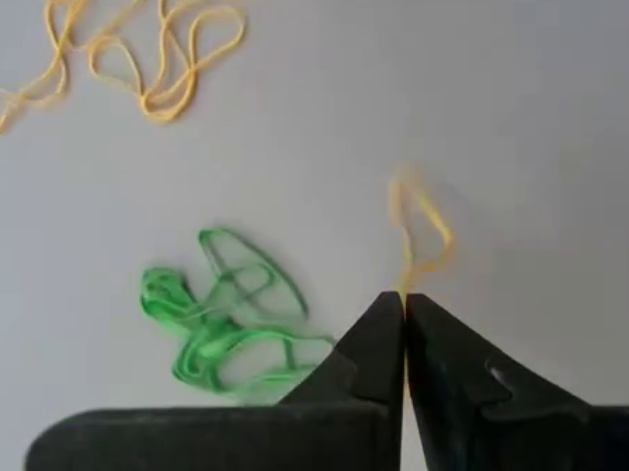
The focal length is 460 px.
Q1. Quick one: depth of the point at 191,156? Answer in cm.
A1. Maybe 28.6 cm.

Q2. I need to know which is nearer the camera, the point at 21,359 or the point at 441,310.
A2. The point at 441,310 is closer.

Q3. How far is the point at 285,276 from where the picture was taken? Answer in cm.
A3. That's 25.6 cm.

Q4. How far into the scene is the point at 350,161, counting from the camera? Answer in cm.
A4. Looks like 25.3 cm.

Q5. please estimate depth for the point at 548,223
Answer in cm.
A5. 21.6 cm.

